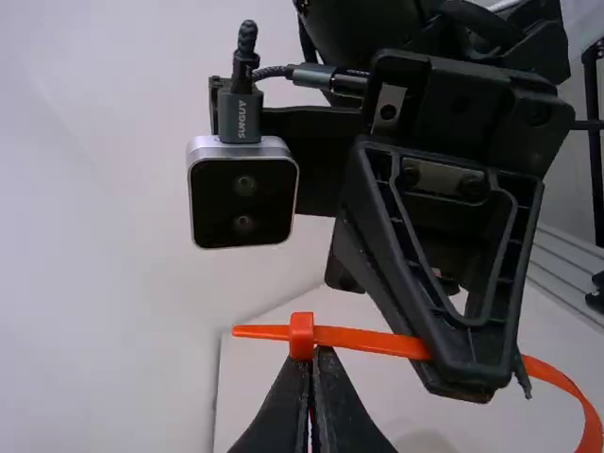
How far is the point at <357, 259> from where the picture was taken? (Unit: metres) A rough figure will do.
Answer: 0.13
Range to the point at <214, 226>? (Unit: metres) A rough figure will do.
Answer: 0.15
Work out whether the point at <367, 344> or the point at <245, 209> is the more distant one.
Answer: point at <245, 209>
I'd like to know which is nearer the camera: the point at <300, 193> or the point at <180, 387>.
Answer: point at <300, 193>
I'd like the distance from the camera to the point at <185, 290>. (Unit: metres) A rough figure will do.
Answer: 0.96
For the log: distance between the point at <185, 290> and the point at <300, 193>? (Unit: metres) A rough figure will do.
Answer: 0.87
For the log: distance between the point at <367, 344> and the point at <245, 209>? (Unit: metres) A rough figure will do.
Answer: 0.08
